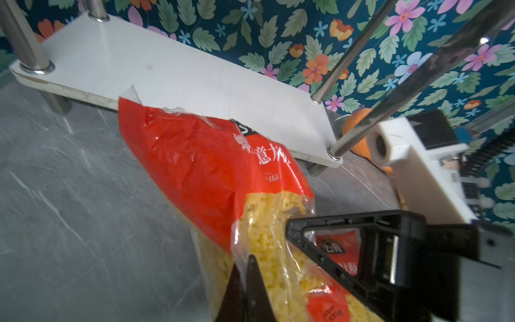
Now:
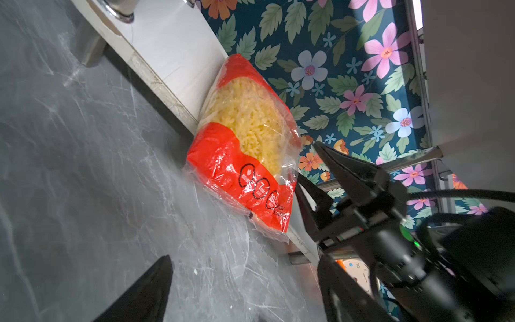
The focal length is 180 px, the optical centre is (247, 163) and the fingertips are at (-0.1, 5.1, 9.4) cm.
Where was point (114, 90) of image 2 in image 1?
[87, 118]
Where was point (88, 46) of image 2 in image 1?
[53, 102]
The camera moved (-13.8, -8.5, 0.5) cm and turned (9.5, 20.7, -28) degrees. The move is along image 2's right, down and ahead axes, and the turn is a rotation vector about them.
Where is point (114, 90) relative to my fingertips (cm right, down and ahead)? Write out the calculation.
In image 1: (87, 118)
Lens distortion: small
Without the rotation = (87, 118) rotated by (-9.5, -20.7, 28) degrees = (-4, 18)
Shift in x = -4 − 114 = -118 px
Pixels from centre = -4 − 247 = -251 px
Depth = (focal length × move right − pixels from centre × move ahead) / shift = (180 × (-13.8) − (-251) × 0.5) / (-118) = (-2484 − (-125.5)) / (-118) = -2358.5 / (-118) = 20.0 cm
Right of the camera ≈ -14.9 cm
Down from the camera ≈ -7.6 cm
Offset = (right, down, depth) − fingertips = (-14.9, -7.6, 20.0) − (-0.1, 5.1, 9.4) = (-14.8, -12.7, 10.6) cm
Between the fingers? no
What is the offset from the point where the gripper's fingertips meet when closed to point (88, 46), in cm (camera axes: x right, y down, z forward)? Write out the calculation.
In image 1: (53, 102)
Lens distortion: small
Without the rotation = (53, 102) rotated by (-9.5, -20.7, 28) degrees = (-47, -34)
Shift in x = -47 − 88 = -135 px
Pixels from centre = -47 − 247 = -294 px
Depth = (focal length × move right − pixels from centre × move ahead) / shift = (180 × (-13.8) − (-294) × 0.5) / (-135) = (-2484 − (-147)) / (-135) = -2337 / (-135) = 17.3 cm
Right of the camera ≈ -15.4 cm
Down from the camera ≈ -10.6 cm
Offset = (right, down, depth) − fingertips = (-15.4, -10.6, 17.3) − (-0.1, 5.1, 9.4) = (-15.3, -15.7, 7.9) cm
Between the fingers? no
